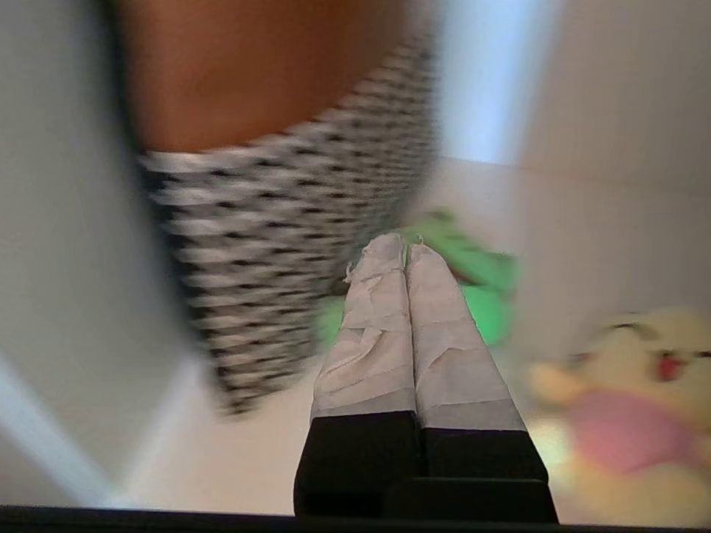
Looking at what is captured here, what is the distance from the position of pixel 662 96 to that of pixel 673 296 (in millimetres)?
209

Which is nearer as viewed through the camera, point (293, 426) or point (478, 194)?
point (293, 426)

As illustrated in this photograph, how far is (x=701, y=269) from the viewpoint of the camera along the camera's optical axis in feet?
1.603

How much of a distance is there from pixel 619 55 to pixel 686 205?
0.199 metres

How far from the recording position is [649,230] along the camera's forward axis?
53.1cm

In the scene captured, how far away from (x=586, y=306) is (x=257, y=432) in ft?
1.041

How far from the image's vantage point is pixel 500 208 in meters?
0.556

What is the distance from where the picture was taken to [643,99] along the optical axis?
1.663ft

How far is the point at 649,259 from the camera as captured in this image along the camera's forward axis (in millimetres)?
499

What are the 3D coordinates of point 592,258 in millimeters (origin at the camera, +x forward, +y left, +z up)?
(497, -245, 8)

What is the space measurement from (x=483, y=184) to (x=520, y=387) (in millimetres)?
278

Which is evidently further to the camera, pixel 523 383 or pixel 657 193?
pixel 657 193

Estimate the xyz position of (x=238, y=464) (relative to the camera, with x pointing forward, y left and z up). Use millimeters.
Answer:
(340, 83, -141)

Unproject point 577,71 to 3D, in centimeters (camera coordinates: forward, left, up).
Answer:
(50.6, -23.2, 20.5)

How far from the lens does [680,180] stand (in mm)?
562

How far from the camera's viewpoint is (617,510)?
31.1 cm

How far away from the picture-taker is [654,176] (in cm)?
56.7

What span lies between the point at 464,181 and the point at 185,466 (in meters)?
0.435

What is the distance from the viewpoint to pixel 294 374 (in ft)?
1.273

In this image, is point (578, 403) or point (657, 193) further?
point (657, 193)

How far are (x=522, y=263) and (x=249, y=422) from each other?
30.6cm
